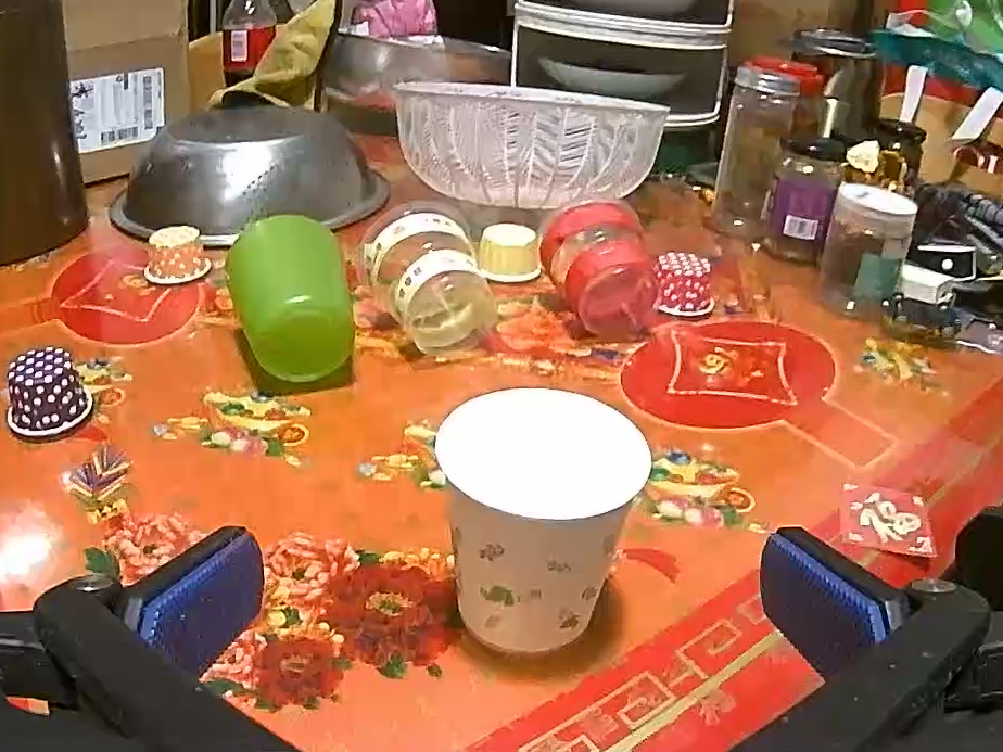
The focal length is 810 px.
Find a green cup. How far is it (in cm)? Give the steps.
Location: (291, 298)
Endpoints: (233, 317), (349, 292)
Span in pixels = sqrt((349 - 233)**2 + (317 - 292)**2) = 119 px
Physical span ~ 6.5 cm
Distance = focal length * physical span / span in pixels = 810 * 6.5 / 119 = 44.2 cm
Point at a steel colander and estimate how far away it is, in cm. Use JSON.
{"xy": [251, 174], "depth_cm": 61.2}
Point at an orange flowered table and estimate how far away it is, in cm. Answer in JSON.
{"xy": [728, 667], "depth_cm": 28.6}
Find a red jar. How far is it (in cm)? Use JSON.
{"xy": [604, 271], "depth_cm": 47.5}
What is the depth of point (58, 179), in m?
0.580
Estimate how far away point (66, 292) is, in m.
0.515
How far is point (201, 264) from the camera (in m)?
0.546
